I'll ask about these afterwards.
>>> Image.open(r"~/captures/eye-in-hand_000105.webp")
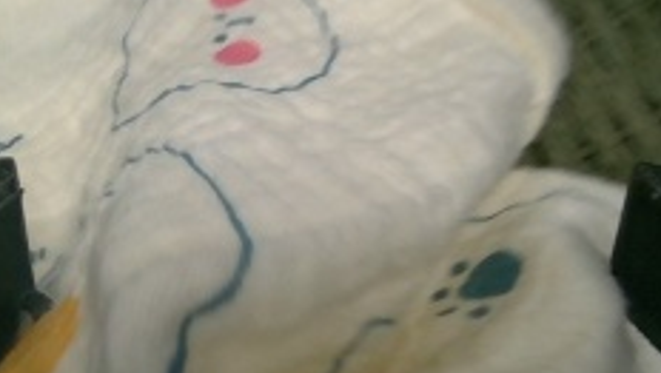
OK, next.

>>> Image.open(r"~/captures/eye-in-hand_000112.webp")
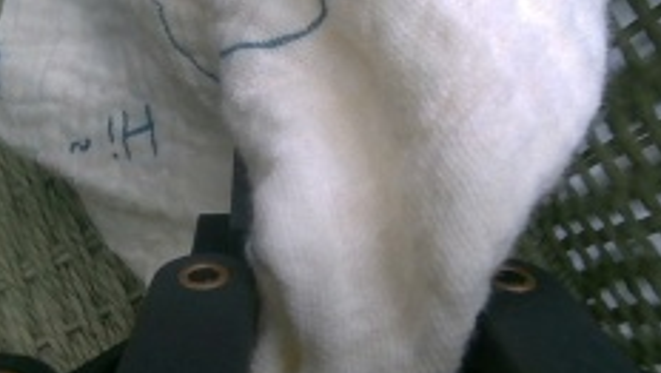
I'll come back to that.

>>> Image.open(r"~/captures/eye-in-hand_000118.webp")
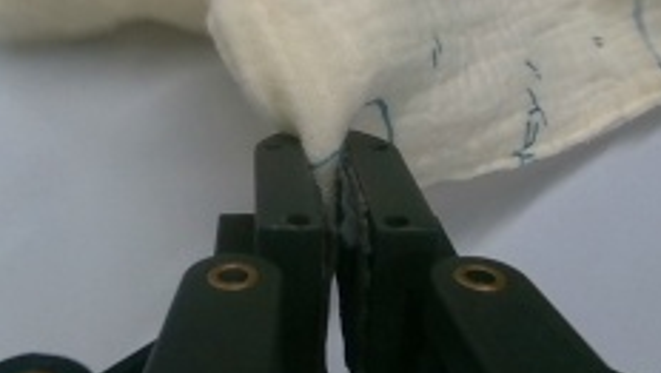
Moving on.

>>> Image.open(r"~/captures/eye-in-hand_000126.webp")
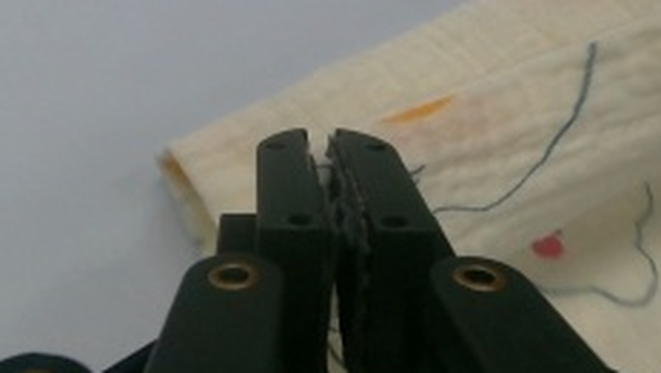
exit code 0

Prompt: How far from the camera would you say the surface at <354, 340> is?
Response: 0.090 meters

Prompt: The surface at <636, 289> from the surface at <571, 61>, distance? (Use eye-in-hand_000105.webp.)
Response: 0.087 meters

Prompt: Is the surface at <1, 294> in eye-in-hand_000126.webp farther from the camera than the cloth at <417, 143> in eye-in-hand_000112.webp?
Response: yes

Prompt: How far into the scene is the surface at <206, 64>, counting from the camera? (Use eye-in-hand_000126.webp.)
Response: 0.210 meters

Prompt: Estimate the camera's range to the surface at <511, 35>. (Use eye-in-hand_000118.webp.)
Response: 0.177 meters

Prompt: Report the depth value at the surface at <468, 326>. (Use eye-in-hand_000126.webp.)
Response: 0.069 meters

